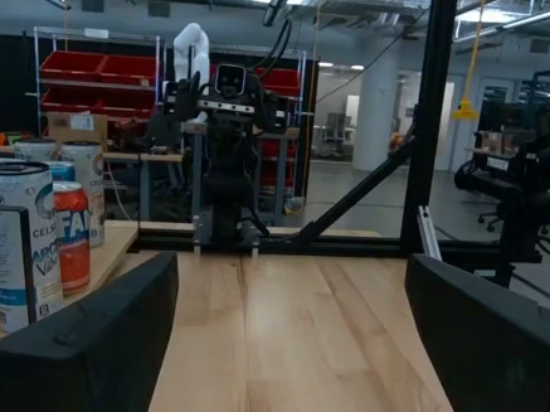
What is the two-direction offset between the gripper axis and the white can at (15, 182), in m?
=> Move the gripper 0.221 meters to the left and 0.042 meters down.
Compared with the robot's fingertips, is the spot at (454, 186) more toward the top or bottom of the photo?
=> The spot at (454, 186) is closer to the top edge than the robot's fingertips.
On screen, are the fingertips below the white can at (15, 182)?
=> Yes.
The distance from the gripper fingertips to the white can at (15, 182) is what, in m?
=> That's about 0.321 meters.
